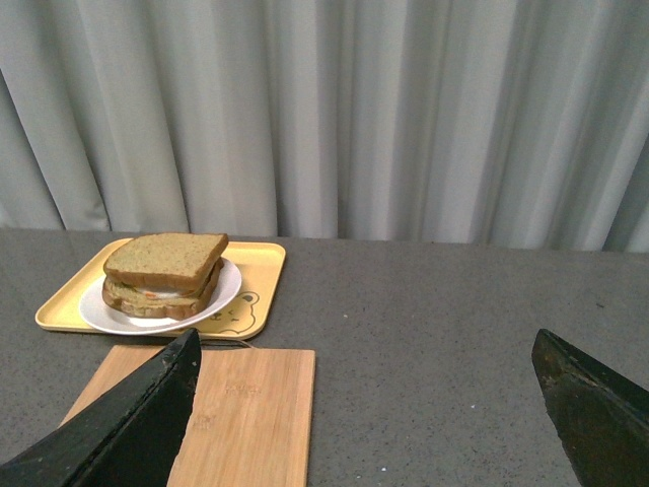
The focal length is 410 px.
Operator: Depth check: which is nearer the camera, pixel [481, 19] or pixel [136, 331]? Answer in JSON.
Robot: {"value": "pixel [136, 331]"}
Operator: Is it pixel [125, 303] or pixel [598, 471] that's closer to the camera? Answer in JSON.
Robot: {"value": "pixel [598, 471]"}
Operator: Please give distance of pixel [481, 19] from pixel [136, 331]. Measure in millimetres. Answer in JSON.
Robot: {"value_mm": 610}
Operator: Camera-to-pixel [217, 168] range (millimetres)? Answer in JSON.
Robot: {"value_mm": 675}
